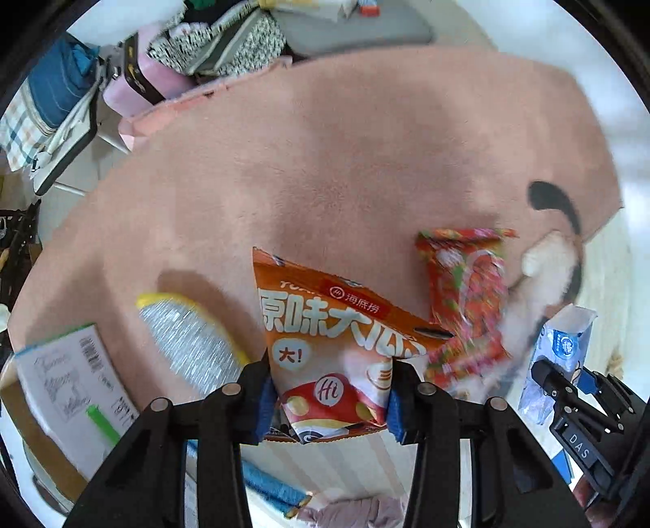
Checking: how far is the orange bag at x=329, y=345 from my camera right now? (in m) Tell me briefly.
=> Approximately 0.084 meters.
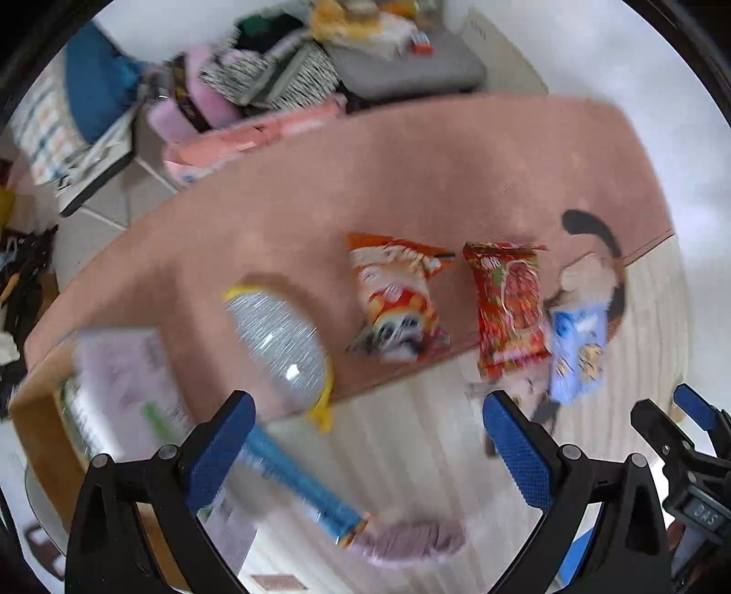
Checking: how far is the spot at x=193, y=287 from my camera right now? (in m) Tell me briefly.
=> Approximately 0.213 meters.
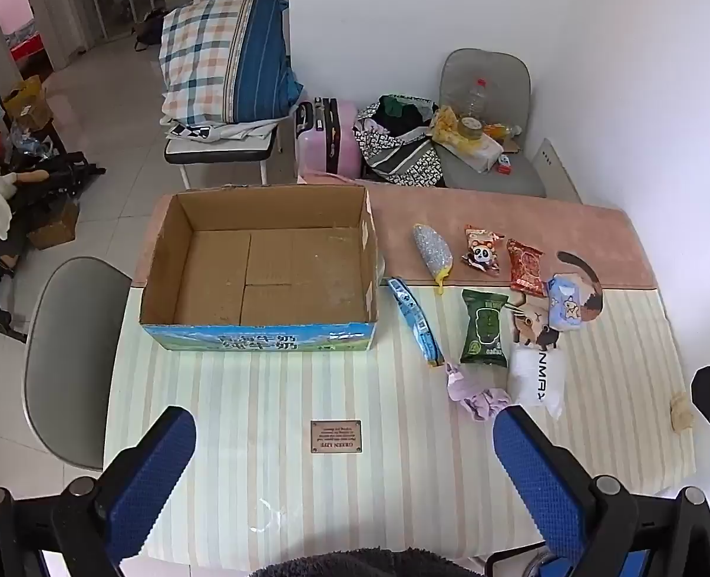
Checking: how far is the green wipes pack at x=485, y=326 from my camera right now? (in m) Tell me briefly.
=> Approximately 0.558 meters.
